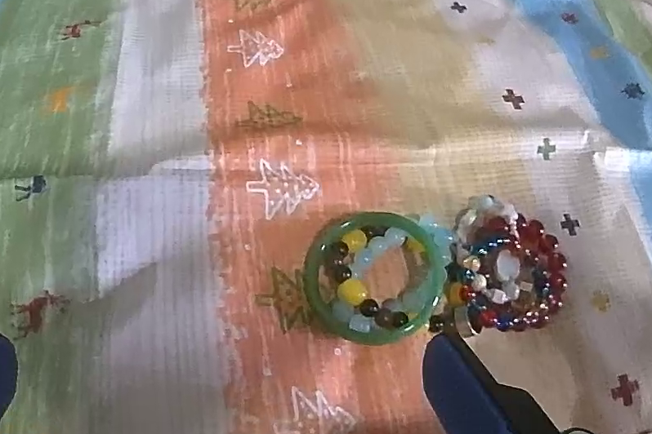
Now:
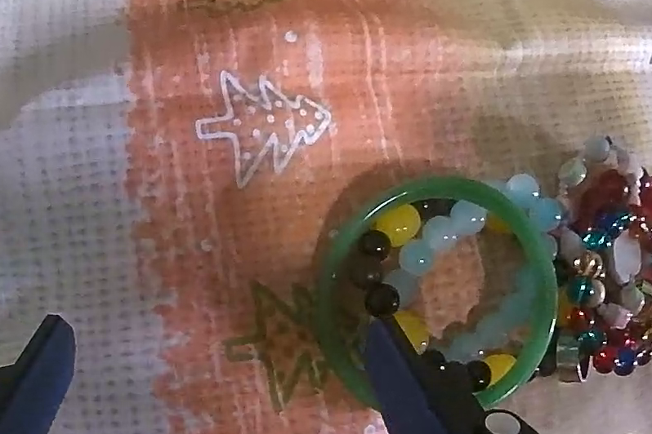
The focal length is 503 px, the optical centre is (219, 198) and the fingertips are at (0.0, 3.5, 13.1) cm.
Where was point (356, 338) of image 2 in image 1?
[331, 301]
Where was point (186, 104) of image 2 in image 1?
[241, 173]
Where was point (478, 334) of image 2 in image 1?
[403, 303]
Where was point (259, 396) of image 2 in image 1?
[273, 324]
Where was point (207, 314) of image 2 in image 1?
[247, 279]
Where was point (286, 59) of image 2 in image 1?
[295, 154]
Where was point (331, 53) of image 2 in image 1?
[320, 152]
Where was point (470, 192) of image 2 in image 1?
[396, 223]
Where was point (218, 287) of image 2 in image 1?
[253, 267]
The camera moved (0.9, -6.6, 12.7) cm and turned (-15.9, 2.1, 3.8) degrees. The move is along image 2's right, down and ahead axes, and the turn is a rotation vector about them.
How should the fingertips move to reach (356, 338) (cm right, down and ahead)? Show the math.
In image 1: (331, 301)
Lens distortion: small
Without the rotation = (331, 301) rotated by (15.9, -2.1, -3.8) degrees = (312, 153)
Shift in y = 153 − 338 = -185 px
Pixels from centre = 153 − 198 = -45 px
Depth = (focal length × move down − pixels from centre × move ahead) ÷ shift = (503 × (-6.6) − (-45) × 12.7) ÷ (-185) = (-3319.8 − (-571.5)) ÷ (-185) = -2748.3 ÷ (-185) = 14.9 cm
Right of the camera ≈ 4.3 cm
Down from the camera ≈ 4.4 cm
Offset = (right, down, depth) − fingertips = (4.3, 4.4, 14.9) − (0.0, 3.5, 13.1) = (4.3, 0.9, 1.8) cm
Would the fingertips close on that exact spot? maybe
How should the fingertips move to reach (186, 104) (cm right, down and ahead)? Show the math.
In image 1: (241, 173)
Lens distortion: small
Without the rotation = (241, 173) rotated by (15.9, -2.1, -3.8) degrees = (217, 27)
Shift in y = 27 − 104 = -77 px
Pixels from centre = 27 − 198 = -171 px
Depth = (focal length × move down − pixels from centre × move ahead) ÷ shift = (503 × (-6.6) − (-171) × 12.7) ÷ (-77) = (-3319.8 − (-2171.7)) ÷ (-77) = -1148.1 ÷ (-77) = 14.9 cm
Right of the camera = (x − centre x) × depth ÷ focal length = (186 − 219) × 14.9 ÷ 503 = -1.0 cm
Down from the camera = (y − centre y) × depth ÷ focal length = (104 − 198) × 14.9 ÷ 503 = -2.8 cm
Offset = (right, down, depth) − fingertips = (-1.0, -2.8, 14.9) − (0.0, 3.5, 13.1) = (-1.0, -6.3, 1.8) cm
Would the fingertips close on that exact spot? no
